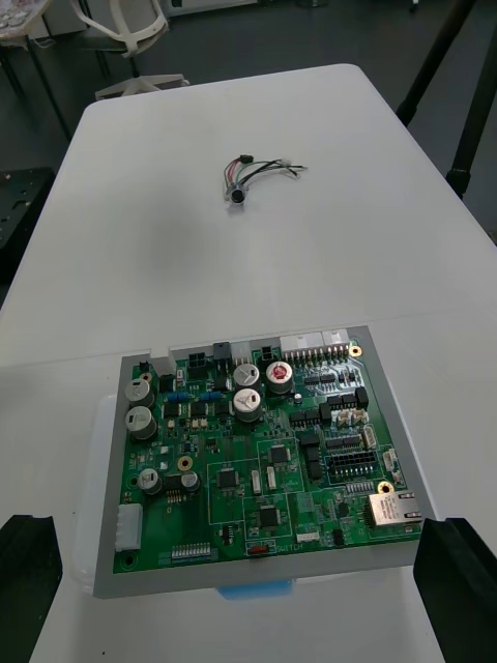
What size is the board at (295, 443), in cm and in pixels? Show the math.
Real span ≈ 17.2 cm
Opposite edges: (123, 463), (389, 433)
Apparent span = √((389 − 123)² + (463 − 433)²) = 268 px
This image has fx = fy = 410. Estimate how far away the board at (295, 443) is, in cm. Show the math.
Distance = focal length × real span ÷ apparent span = 410 × 17.2 ÷ 268 = 26.3 cm
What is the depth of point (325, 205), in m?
0.661
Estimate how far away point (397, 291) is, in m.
0.523
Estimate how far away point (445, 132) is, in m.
2.225
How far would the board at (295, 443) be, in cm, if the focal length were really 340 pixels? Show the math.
Distance = focal length × real span ÷ apparent span = 340 × 17.2 ÷ 268 = 21.8 cm
